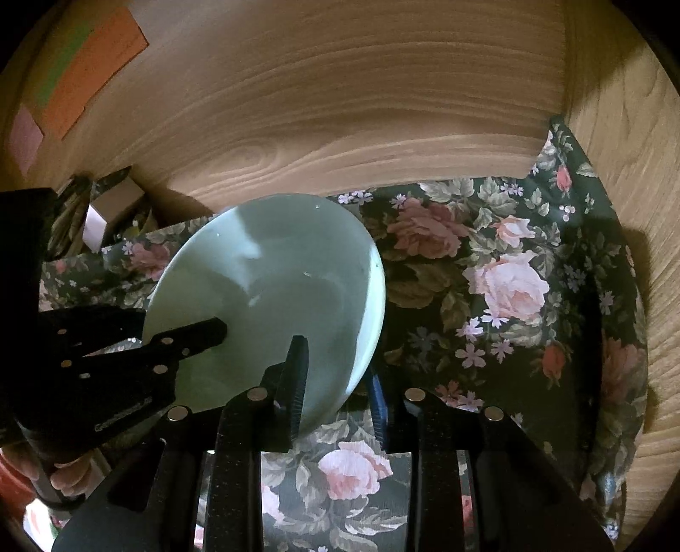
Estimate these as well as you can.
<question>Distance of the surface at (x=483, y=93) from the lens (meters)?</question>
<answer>0.133</answer>
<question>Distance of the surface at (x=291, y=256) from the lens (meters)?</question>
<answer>0.176</answer>
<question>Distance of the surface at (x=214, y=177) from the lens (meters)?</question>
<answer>0.230</answer>
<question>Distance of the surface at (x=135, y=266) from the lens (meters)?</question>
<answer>0.223</answer>
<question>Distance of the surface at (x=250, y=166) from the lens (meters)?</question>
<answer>0.219</answer>
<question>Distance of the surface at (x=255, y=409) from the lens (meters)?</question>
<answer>0.071</answer>
